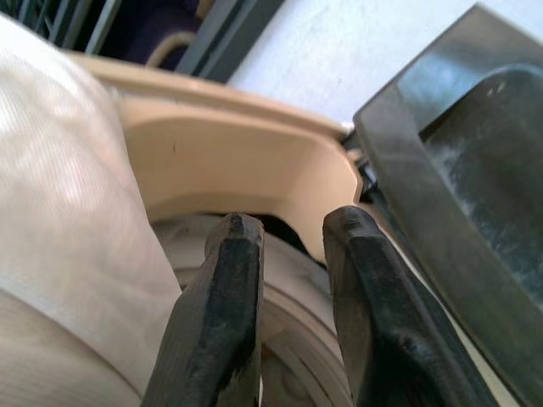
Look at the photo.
Can you tell how far pixel <250, 258> is from the camera, in inches?
=> 2.8 in
How distant is pixel <403, 106> from pixel <529, 60>, in inches?
=> 3.7 in
Depth of pixel <95, 299> from the viewer, in inches?
=> 3.3 in
What margin of depth does pixel <412, 147> have over pixel <23, 294>, in inches?
=> 9.2 in
what is distance between pixel <23, 294> and pixel <348, 14>
I need it in inches.
=> 22.6 in
What's the range from the camera to pixel <403, 106>, in inches?
=> 12.2 in
Which would the camera see as farther away: pixel <529, 60> or pixel <348, 14>?
=> pixel <348, 14>
Give me the direct distance from pixel <412, 147> to pixel <95, 299>. I need it in inches.
=> 11.3 in
